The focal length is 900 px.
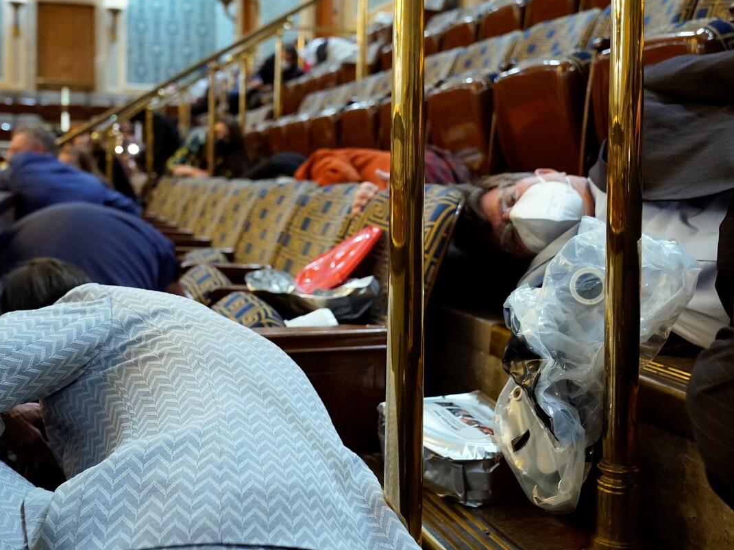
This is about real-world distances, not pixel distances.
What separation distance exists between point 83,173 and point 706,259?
2.84 meters

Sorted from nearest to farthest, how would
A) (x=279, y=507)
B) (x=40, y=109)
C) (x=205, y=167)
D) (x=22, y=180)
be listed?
(x=279, y=507)
(x=22, y=180)
(x=205, y=167)
(x=40, y=109)

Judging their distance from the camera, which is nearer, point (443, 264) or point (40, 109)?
point (443, 264)

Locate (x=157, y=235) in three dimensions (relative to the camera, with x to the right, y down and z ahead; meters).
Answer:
(-0.61, -0.11, 2.62)

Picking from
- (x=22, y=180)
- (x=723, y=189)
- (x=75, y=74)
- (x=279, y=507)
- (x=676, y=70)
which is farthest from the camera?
(x=75, y=74)

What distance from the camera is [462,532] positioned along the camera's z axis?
113cm

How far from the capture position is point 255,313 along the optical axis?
1633mm

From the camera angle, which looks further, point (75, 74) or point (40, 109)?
point (75, 74)

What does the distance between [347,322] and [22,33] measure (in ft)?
34.3

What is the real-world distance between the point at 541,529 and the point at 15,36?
11.1m

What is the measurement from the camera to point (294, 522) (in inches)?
30.7

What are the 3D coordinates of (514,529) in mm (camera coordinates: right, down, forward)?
(186, 321, 1139)

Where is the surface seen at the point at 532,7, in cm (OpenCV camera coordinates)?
(65, -106, 355)

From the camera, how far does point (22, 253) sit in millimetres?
2318

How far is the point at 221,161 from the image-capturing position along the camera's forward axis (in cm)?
491

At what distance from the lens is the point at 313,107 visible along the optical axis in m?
4.83

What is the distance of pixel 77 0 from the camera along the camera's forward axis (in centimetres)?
1089

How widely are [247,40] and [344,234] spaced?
308 centimetres

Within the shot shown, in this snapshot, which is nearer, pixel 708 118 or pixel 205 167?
pixel 708 118

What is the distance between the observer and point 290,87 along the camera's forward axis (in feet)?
18.9

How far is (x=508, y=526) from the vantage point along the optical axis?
1149 mm

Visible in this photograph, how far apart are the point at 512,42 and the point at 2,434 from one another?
253 cm

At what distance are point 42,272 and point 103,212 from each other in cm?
114
